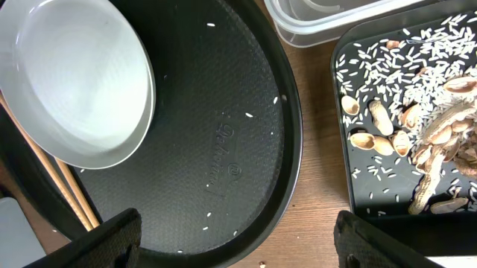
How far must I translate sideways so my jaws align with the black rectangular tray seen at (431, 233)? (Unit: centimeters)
right 16.8 cm
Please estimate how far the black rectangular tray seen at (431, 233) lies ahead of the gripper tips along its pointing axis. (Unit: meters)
0.082 m
